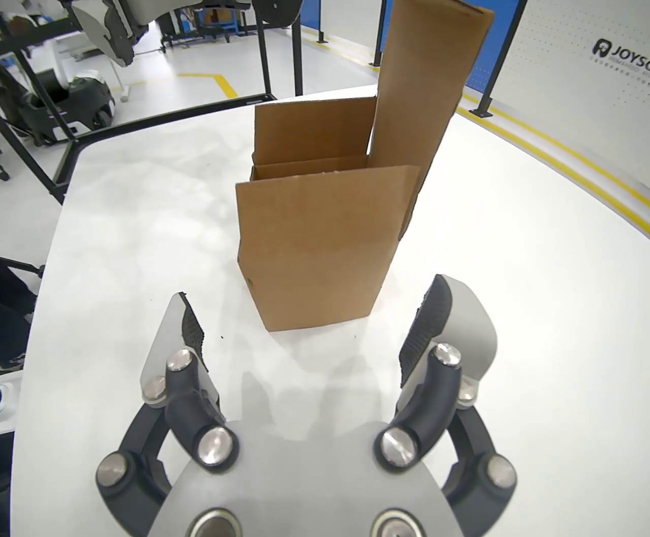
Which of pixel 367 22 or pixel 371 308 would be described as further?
pixel 367 22

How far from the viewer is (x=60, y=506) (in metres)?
0.12

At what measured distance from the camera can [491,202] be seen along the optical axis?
0.26 meters

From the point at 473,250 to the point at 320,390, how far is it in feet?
0.60

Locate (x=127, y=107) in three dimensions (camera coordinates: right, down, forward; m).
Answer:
(-1.571, -1.393, 1.981)

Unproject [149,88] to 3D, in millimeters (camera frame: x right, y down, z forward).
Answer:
(-1564, -1758, 2235)

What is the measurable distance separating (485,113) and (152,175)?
2.46 metres

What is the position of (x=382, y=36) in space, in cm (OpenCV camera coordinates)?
(69.6, -239.9, 233.6)

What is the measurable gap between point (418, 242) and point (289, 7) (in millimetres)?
198

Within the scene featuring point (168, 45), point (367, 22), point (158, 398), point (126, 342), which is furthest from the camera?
point (168, 45)

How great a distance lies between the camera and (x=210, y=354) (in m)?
0.17

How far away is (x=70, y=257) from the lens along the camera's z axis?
232 mm

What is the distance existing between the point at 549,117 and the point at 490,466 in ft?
7.88

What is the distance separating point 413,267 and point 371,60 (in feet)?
11.36

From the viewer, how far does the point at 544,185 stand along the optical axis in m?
0.28

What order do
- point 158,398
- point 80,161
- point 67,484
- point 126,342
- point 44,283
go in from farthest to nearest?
point 80,161, point 44,283, point 126,342, point 67,484, point 158,398

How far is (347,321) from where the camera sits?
7.25 inches

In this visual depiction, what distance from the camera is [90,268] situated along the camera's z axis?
8.76 inches

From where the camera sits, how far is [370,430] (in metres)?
0.06

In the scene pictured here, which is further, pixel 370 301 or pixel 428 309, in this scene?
pixel 370 301

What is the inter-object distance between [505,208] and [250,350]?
290 millimetres

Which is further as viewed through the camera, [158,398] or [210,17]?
[210,17]

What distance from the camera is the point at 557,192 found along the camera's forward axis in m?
0.27
